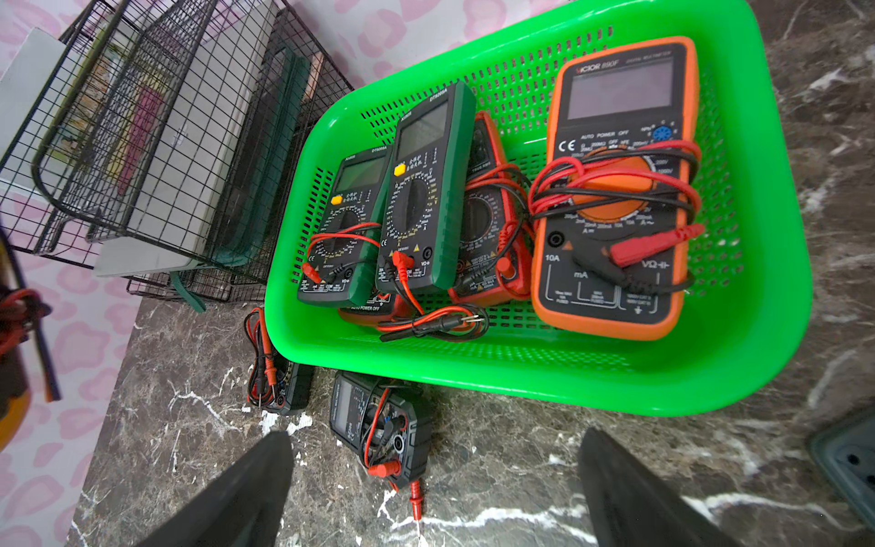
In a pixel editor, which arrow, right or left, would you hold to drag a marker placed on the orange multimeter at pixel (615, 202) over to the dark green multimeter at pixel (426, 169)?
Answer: left
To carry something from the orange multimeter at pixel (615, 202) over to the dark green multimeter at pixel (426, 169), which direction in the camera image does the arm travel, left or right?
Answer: left
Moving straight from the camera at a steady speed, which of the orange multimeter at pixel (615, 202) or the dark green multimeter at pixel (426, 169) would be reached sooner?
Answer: the orange multimeter
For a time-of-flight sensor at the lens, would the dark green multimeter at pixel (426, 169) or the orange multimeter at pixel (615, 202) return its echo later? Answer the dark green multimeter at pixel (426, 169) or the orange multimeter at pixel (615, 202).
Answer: the dark green multimeter
